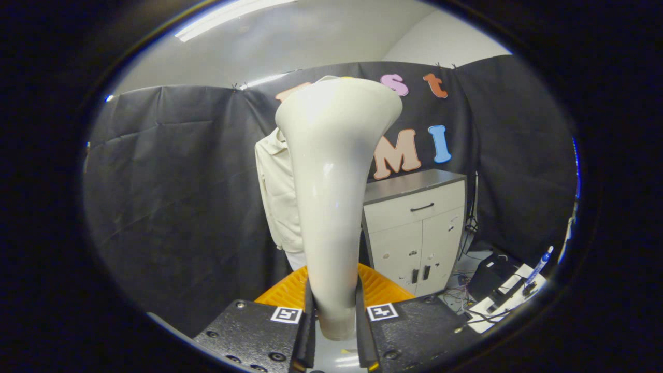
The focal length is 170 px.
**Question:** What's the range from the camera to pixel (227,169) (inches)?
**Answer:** Approximately 29.0 inches.

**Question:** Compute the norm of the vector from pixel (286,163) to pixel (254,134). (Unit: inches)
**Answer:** Approximately 18.7 inches.

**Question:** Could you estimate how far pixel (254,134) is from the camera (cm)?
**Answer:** Approximately 91.5 centimeters.

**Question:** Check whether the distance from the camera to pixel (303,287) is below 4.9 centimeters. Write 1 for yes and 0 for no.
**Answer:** 0

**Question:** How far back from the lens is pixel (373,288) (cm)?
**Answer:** Approximately 9.3 centimeters.

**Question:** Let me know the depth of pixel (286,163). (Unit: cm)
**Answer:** Approximately 68.4 centimeters.

